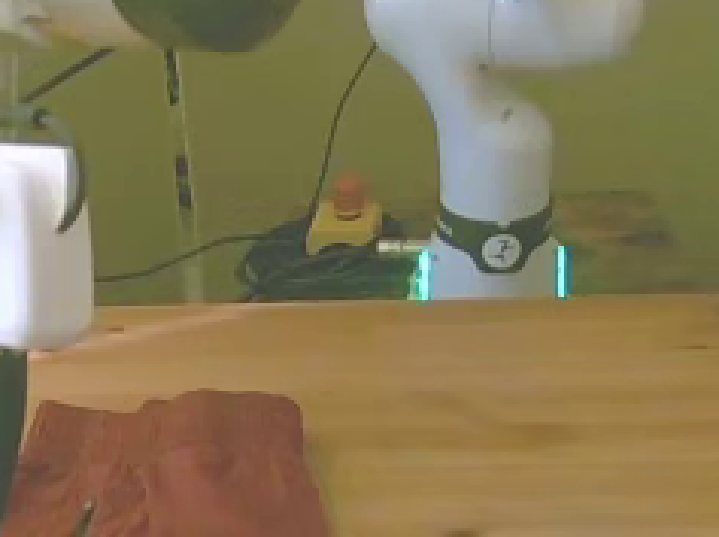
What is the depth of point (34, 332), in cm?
47.1
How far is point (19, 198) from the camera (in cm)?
46.0
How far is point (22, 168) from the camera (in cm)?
45.9
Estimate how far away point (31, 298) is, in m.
0.463
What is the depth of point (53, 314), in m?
0.470
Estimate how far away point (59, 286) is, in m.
0.471
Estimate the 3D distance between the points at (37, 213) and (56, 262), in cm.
2.0
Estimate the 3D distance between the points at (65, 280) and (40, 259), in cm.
1.5
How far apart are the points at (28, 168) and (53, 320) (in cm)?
6.0
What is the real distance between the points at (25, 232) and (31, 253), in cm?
0.8
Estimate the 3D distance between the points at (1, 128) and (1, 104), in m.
0.010
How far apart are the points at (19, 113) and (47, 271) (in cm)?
6.5
